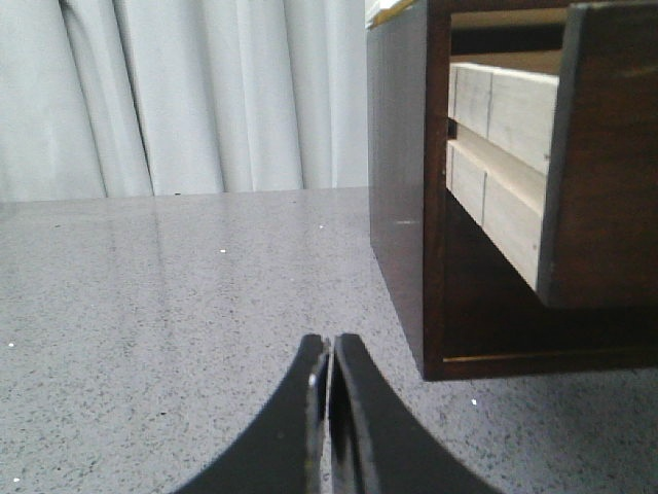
1. closest to cam between point (186, 270) and point (130, 149)? Tell me briefly.
Point (186, 270) is nearer.
2. Tell me the depth offset from point (147, 342) to point (228, 63). Measure in centimetres. Tell me briefly.
Approximately 37.0 cm.
3. Depth to point (357, 23), please. Measure in centimetres. Tell me briefly.
70.9 cm, roughly.
4. Need depth of point (320, 81) from the camera. Measure in centimetres. Tell me briefly.
I'd say 74.3 cm.
5. Point (186, 270) from point (357, 23), distance? Measure in centimetres. Tell me briefly.
That's roughly 43.0 cm.
6. Let me know the depth of point (145, 111). Measure in centimetres. Tell me briefly.
It's roughly 74.2 cm from the lens.
